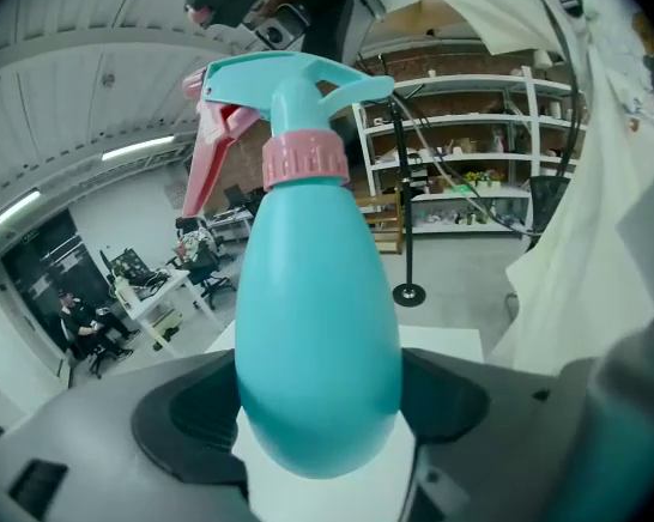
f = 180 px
Do you think the surface at [308, 384] or the surface at [392, 173] is closer to the camera?
=> surface at [308, 384]
Depth of the surface at [246, 187] from the viewer? Report lengths in feet. Round it. Leave out the unit.
=> 12
Judging from the image, how far is the surface at [199, 263] from the turquoise spray bottle seen at [318, 339]? Report lengths in feet. Round it. Leave out the unit.
=> 9
